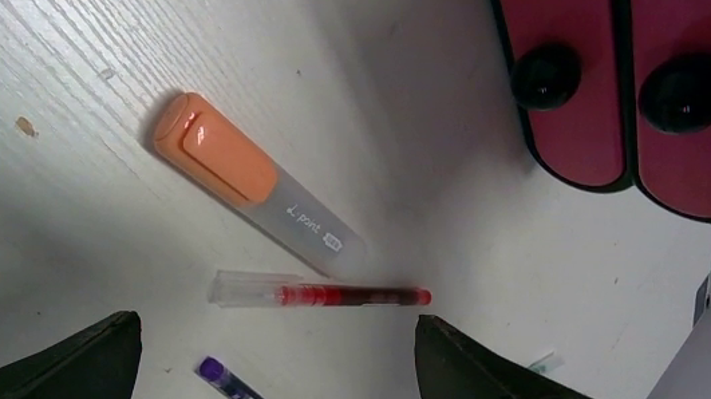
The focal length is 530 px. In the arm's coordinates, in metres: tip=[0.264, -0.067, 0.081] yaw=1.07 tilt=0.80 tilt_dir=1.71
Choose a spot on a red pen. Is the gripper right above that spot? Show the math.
Red pen: at (233, 288)
Where the gripper would land: (164, 249)
Offset right in the image ~ 0.029 m
Offset up in the image ~ -0.026 m
Image right, in the arm's axes = (cos(yaw), sin(yaw)) = (cos(1.07), sin(1.07)) = (0.480, 0.877)
Image up, in the arm's axes = (-sin(yaw), cos(yaw)) = (-0.877, 0.480)
Move = offset right * image right + offset up * image up = 0.029 * (0.480, 0.877) + (-0.026) * (-0.877, 0.480) = (0.037, 0.013) m
Target = tip + move = (0.264, -0.067) + (0.037, 0.013) = (0.301, -0.054) m
Length of the move = sqrt(0.037**2 + 0.013**2) = 0.039 m
Lined up (within 0.02 m)? 0.039 >= 0.02, so no
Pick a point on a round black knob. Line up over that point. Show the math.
Round black knob: at (686, 94)
Where the gripper would land: (164, 249)
Offset right in the image ~ 0.171 m
Offset up in the image ~ 0.052 m
Image right, in the arm's axes = (cos(yaw), sin(yaw)) = (cos(1.07), sin(1.07)) = (0.480, 0.877)
Image up, in the arm's axes = (-sin(yaw), cos(yaw)) = (-0.877, 0.480)
Move = offset right * image right + offset up * image up = 0.171 * (0.480, 0.877) + 0.052 * (-0.877, 0.480) = (0.036, 0.175) m
Target = tip + move = (0.264, -0.067) + (0.036, 0.175) = (0.300, 0.108) m
Length of the move = sqrt(0.036**2 + 0.175**2) = 0.179 m
Lined up before moving (within 0.02 m)? 0.179 >= 0.02, so no
